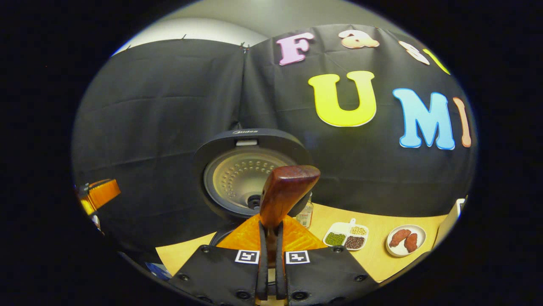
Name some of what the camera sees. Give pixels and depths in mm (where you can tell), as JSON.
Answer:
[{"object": "small bottle", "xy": [305, 214], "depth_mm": 435}, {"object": "wooden table", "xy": [377, 254]}]

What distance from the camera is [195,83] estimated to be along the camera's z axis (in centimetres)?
67.4

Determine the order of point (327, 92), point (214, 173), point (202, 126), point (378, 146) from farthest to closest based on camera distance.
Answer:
1. point (202, 126)
2. point (327, 92)
3. point (378, 146)
4. point (214, 173)

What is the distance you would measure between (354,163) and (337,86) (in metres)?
0.441

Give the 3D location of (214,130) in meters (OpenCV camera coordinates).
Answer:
(-0.373, -0.188, 0.821)

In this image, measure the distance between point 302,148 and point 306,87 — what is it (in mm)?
621

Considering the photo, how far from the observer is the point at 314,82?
0.605 m

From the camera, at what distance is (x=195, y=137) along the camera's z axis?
2.386 feet

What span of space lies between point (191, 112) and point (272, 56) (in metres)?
0.724

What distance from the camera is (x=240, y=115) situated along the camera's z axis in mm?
937

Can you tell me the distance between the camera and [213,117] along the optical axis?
2.649 ft

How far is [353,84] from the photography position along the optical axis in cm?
49.1

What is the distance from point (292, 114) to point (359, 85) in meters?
0.414

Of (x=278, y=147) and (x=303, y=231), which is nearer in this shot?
(x=303, y=231)

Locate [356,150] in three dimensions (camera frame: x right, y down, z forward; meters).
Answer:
(0.400, -0.031, 0.549)

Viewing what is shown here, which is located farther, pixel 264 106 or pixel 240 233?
pixel 264 106

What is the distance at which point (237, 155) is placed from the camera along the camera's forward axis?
0.210 meters

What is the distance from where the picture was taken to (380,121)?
1.502ft
